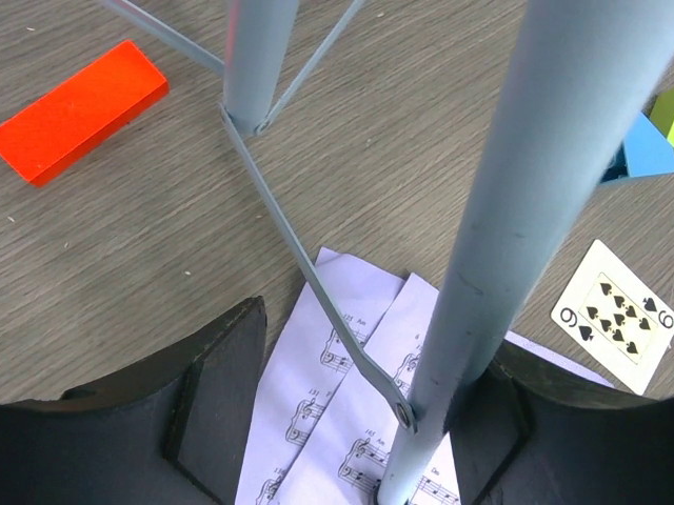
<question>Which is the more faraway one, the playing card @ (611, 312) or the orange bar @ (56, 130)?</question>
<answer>the playing card</answer>
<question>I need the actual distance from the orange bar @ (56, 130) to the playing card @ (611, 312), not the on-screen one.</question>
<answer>~0.324 m</answer>
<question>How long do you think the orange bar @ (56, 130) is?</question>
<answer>~0.075 m</answer>
